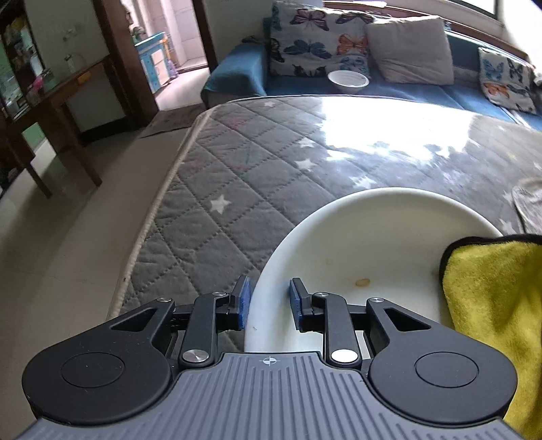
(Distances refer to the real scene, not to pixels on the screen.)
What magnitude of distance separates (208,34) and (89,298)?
1757mm

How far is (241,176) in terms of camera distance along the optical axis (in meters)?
0.29

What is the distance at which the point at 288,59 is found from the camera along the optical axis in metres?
1.23

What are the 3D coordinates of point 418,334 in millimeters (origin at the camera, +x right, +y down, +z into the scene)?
(46, 35, 63)

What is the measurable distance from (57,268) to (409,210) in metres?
1.66

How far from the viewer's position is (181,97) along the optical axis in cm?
215.6

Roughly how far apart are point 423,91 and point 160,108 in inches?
86.51

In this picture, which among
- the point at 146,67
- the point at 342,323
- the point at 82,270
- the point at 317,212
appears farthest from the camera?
the point at 146,67

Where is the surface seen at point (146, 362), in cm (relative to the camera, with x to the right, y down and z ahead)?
(-3.3, 3.7, 5.4)

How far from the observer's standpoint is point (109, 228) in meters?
1.21

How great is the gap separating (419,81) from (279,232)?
1.54 m

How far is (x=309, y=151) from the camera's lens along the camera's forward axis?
0.30 m

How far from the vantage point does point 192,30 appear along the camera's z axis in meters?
2.68

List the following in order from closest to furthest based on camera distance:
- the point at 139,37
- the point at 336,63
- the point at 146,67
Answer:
the point at 336,63
the point at 146,67
the point at 139,37

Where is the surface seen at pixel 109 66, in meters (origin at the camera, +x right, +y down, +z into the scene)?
(-1.277, -1.249, 1.428)

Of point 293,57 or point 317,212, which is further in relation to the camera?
point 293,57

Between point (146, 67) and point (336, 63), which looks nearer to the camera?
point (336, 63)

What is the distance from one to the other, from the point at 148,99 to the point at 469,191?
2342mm

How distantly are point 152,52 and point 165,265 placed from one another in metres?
2.97

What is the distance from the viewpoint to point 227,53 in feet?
4.79

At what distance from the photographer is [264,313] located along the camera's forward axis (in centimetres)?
13.2

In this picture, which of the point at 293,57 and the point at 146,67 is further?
the point at 146,67

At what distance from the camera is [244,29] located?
4.337 feet
